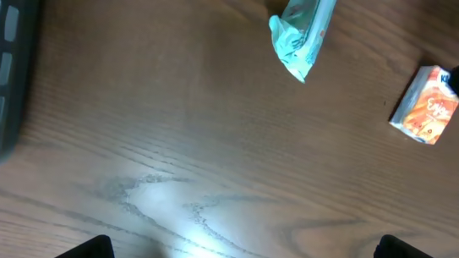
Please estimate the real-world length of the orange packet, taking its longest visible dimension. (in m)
I'd guess 0.08 m.
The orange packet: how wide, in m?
About 0.06 m across.
